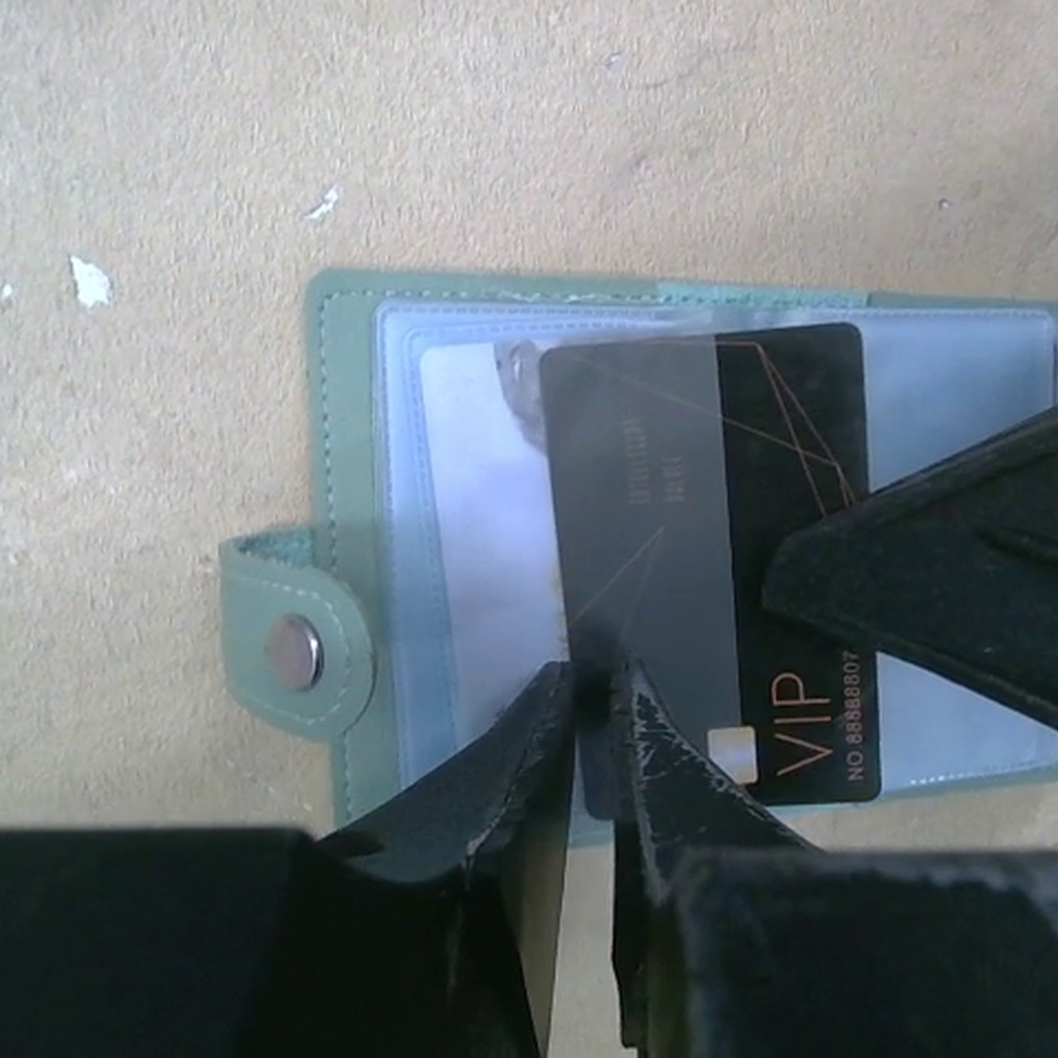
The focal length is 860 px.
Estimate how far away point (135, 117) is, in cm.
12.8
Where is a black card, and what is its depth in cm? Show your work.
Pixel: (699, 450)
Opposite edges: (699, 338), (726, 725)
Size in the image = sqrt((726 - 699)^2 + (725 - 338)^2) = 388 px
Real size: about 6.8 cm
Depth = focal length * real size / size in the image = 860 * 6.8 / 388 = 15.1 cm
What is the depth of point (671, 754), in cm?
9.9
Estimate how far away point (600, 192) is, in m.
0.15
